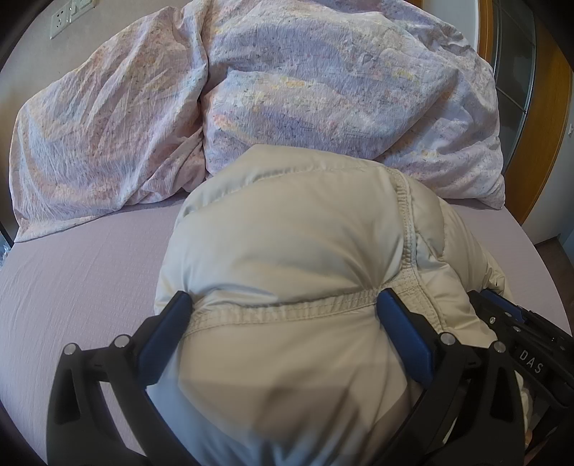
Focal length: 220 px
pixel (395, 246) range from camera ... 0.11 m
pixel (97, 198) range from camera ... 0.25 m
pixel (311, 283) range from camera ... 0.10 m
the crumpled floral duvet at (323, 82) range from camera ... 0.23 m
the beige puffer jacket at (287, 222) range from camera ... 0.10 m
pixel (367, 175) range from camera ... 0.12 m
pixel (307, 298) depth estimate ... 0.10 m
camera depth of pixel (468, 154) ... 0.26 m
